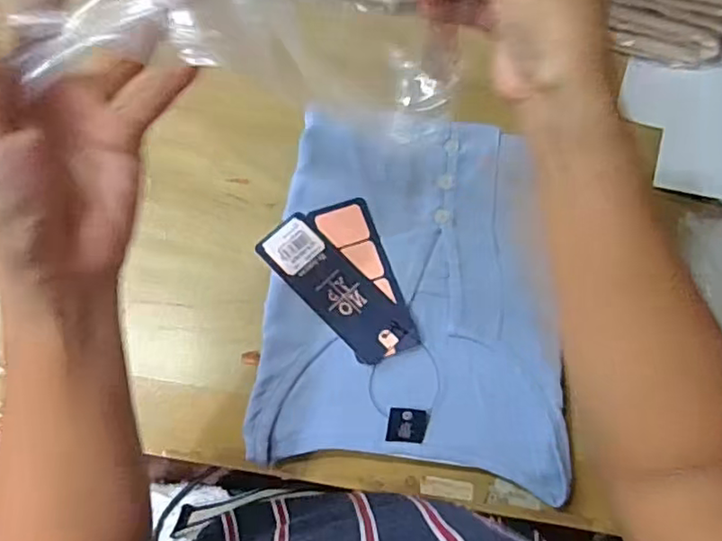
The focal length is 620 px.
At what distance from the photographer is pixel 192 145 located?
1.605 ft

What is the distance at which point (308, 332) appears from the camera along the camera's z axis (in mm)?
424

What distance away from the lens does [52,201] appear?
0.232 m

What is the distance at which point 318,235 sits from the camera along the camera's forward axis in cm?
44.9

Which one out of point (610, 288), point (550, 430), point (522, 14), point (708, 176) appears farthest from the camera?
point (708, 176)

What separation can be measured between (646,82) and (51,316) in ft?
1.650

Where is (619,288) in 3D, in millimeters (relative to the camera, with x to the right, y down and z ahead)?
(115, 8, 273)

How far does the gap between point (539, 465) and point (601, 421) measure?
0.458ft

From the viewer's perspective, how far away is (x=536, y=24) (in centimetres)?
24.8

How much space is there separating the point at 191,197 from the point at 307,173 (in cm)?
9.3

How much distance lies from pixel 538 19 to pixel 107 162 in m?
0.182

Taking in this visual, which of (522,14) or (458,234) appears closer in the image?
(522,14)

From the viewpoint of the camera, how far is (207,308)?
18.14 inches

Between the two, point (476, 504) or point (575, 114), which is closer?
point (575, 114)

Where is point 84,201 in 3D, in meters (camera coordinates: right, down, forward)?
(-0.108, -0.027, 0.243)

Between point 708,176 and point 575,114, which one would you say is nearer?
point 575,114

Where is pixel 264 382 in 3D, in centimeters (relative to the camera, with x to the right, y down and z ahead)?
(-6.5, 7.5, 41.7)

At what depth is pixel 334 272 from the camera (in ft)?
1.447

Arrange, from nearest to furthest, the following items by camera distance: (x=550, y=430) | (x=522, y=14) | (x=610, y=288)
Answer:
(x=522, y=14)
(x=610, y=288)
(x=550, y=430)

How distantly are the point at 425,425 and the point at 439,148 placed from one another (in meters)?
0.212

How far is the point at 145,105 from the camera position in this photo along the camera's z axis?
0.800 ft

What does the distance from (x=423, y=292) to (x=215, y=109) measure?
22.3 centimetres

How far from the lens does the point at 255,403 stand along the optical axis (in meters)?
0.415
